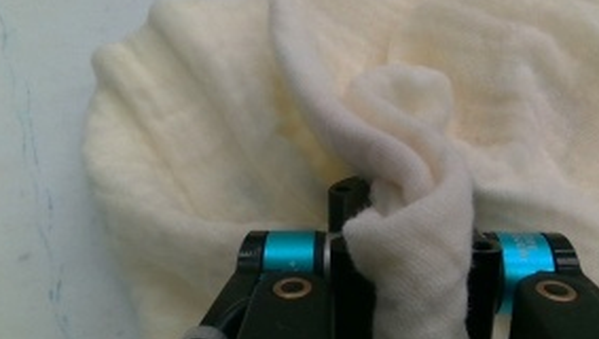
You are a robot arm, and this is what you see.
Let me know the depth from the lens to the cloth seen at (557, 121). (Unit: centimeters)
The cloth seen at (557, 121) has a depth from the camera of 11.4 centimeters.
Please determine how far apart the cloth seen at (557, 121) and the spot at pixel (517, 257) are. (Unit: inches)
The distance of the cloth seen at (557, 121) from the spot at pixel (517, 257) is about 2.2 inches.
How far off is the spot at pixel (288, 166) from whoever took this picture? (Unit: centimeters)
The spot at pixel (288, 166) sits 10.6 centimeters from the camera.
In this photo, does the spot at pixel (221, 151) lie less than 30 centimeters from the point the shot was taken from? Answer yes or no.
yes
